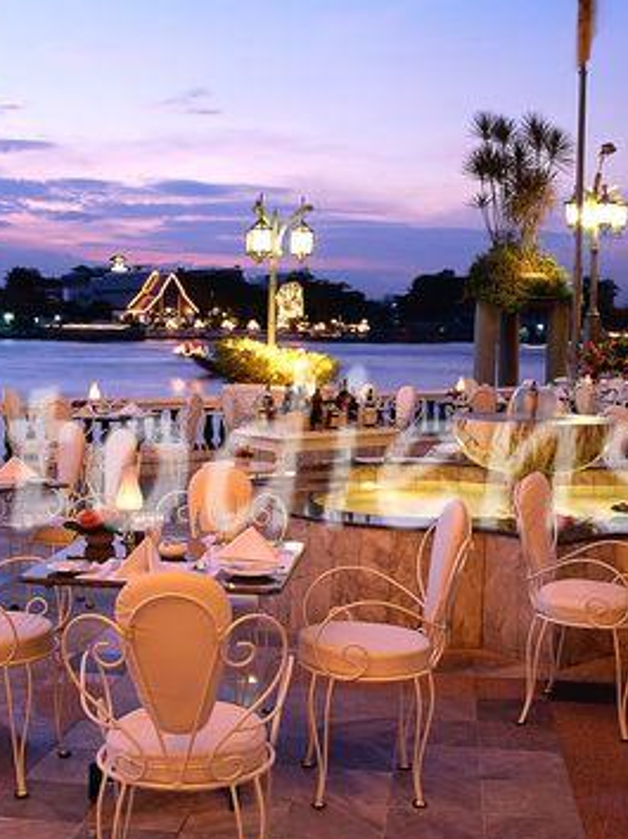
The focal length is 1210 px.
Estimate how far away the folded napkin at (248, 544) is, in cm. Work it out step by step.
Edge pixels: (217, 554), (279, 554)
Actual size ≈ 24.5 cm
Size in the image = 279 - 217 = 62 px
Depth = focal length · actual size / size in the image = 1210 · 24.5 / 62 = 478.1 cm
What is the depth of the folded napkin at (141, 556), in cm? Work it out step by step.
Edge pixels: (157, 543), (121, 580)
Actual size ≈ 19.8 cm
Size in the image = √((157 - 121)² + (580 - 543)²) = 52 px
Depth = focal length · actual size / size in the image = 1210 · 19.8 / 52 = 460.7 cm
